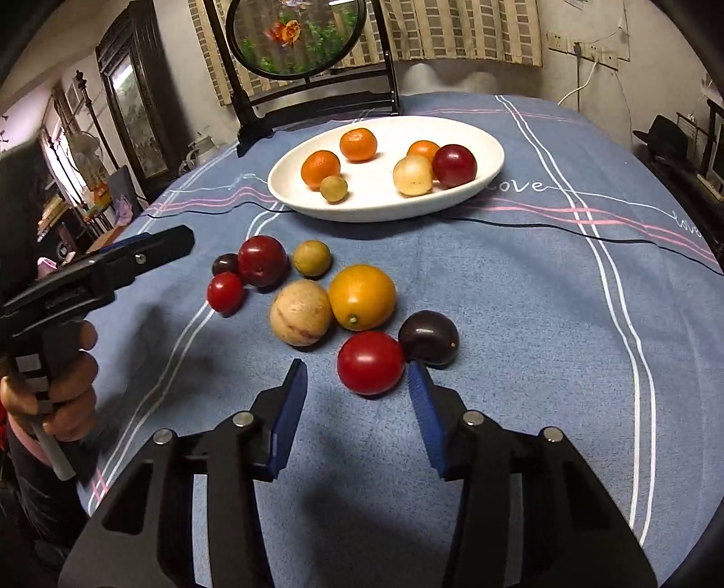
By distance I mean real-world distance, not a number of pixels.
Input: Between point 200,215 and point 433,506, how far is it? Round it.
Output: roughly 41 cm
Input: How far back from the lens is point 200,215? Round it.
Output: roughly 34 cm
Input: What's the camera-distance offset of point 375,214 beyond point 350,279? Round it.
Output: roughly 5 cm
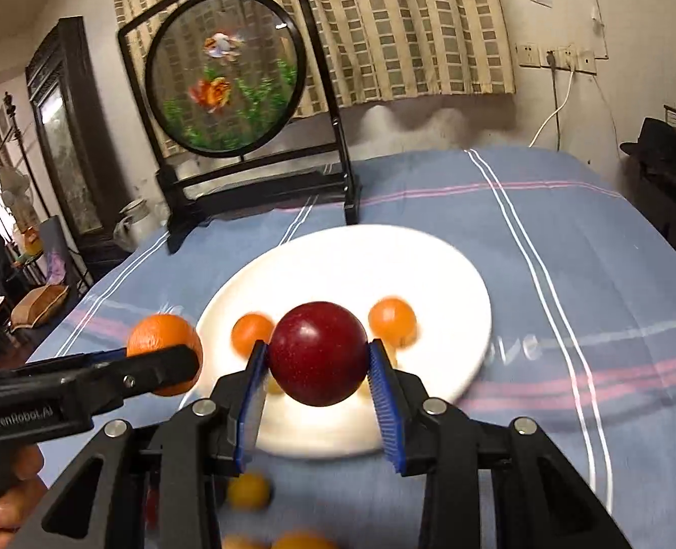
Input: Between point 114,355 and point 450,159, how far is it? Round it.
Output: roughly 58 cm
Input: How far back from the lens is point 108,259? Round it.
Output: roughly 140 cm
Input: What's the camera-distance offset of point 563,254 beyond point 311,459? Round it.
Output: roughly 8 cm
